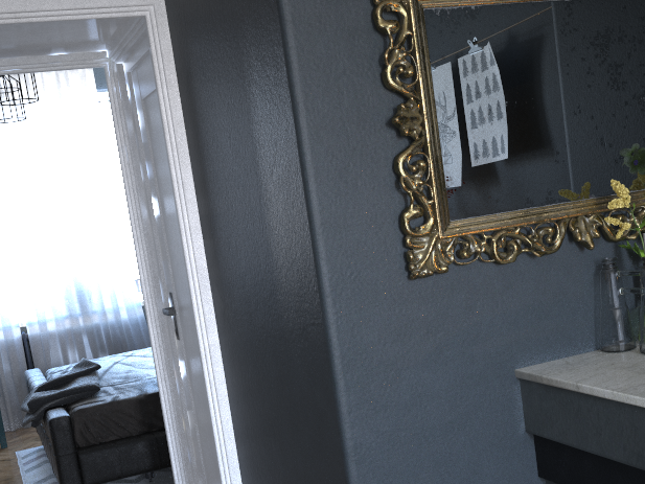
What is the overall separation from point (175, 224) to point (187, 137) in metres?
0.63

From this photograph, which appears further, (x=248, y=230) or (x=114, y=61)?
(x=114, y=61)

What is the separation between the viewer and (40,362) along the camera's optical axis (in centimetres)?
744

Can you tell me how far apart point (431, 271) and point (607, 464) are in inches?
24.6

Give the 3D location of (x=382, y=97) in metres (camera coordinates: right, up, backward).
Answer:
(0.15, 0.35, -2.28)

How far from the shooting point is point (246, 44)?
8.08 feet

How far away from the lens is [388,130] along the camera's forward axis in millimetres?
2283

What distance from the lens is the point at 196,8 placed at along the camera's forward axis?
2.85m

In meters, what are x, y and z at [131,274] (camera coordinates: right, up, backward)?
(-1.58, -0.27, -7.69)

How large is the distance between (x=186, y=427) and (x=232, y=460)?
887 mm

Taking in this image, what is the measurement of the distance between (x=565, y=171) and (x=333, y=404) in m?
0.86

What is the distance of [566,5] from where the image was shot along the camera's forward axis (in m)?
2.44

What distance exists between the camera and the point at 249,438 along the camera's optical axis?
3081mm

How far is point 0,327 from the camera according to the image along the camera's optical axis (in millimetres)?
7356

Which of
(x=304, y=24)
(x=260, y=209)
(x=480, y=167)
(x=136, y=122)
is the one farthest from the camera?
(x=136, y=122)

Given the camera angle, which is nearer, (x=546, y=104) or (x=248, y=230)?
(x=546, y=104)

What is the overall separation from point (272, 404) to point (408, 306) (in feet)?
2.21

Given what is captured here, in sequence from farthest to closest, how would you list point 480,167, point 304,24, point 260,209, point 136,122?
1. point 136,122
2. point 260,209
3. point 480,167
4. point 304,24

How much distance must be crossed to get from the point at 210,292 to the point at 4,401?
471 cm

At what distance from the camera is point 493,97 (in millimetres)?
2365

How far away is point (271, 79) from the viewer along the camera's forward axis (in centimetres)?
232

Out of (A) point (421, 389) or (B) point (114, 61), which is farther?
(B) point (114, 61)

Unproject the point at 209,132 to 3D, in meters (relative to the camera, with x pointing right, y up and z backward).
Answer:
(-0.35, 0.34, -2.93)
